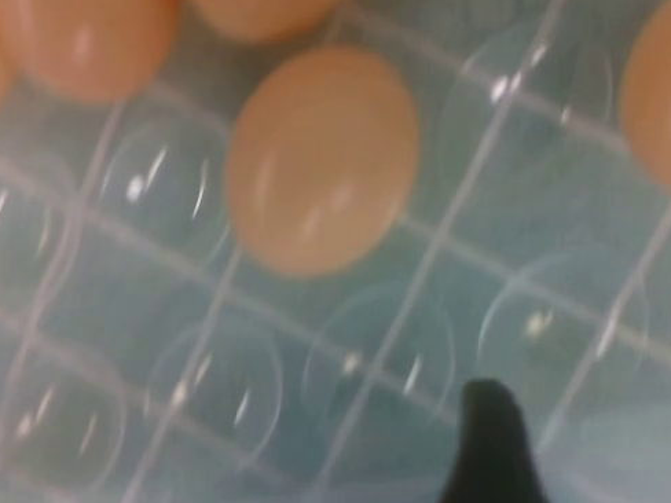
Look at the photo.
<question>Which would the camera see as farther away: the spot at pixel (481, 54) or the spot at pixel (238, 469)?</question>
<answer>the spot at pixel (238, 469)</answer>
<question>Estimate the camera's range to the spot at pixel (171, 301). Round it.</question>
<answer>around 24 cm</answer>
<question>how far between the spot at pixel (481, 54) and the spot at pixel (244, 85)
Round it.</question>
<answer>around 6 cm</answer>
<question>Estimate how far from the lens the spot at pixel (486, 347) is. Round it.</question>
<answer>around 22 cm</answer>
<question>So how far away from us is the spot at pixel (432, 51) in this picture? Round it.</question>
<answer>around 21 cm</answer>
<question>Check: the spot at pixel (517, 57) nearer than 30 cm to camera? Yes or no?</question>
<answer>yes</answer>
